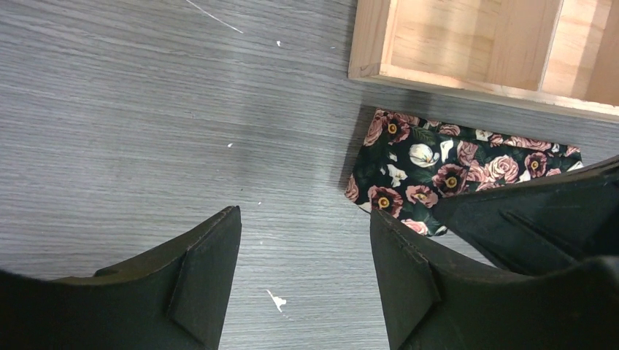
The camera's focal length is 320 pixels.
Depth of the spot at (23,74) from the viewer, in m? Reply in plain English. The camera is separated from the spot at (23,74) by 0.171 meters.
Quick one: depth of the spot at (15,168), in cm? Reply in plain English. The range from the camera to the spot at (15,168) is 18.0 centimeters.
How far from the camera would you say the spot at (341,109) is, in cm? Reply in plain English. From where the picture was taken, the spot at (341,109) is about 22.2 centimeters away.
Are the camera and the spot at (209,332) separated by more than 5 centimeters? yes
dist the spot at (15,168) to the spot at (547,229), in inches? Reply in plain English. Measured in 3D, the distance from the spot at (15,168) to the spot at (547,229) is 11.0 inches.
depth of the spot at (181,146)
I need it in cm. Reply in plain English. The estimated depth of the spot at (181,146) from the camera is 20.1 centimeters.
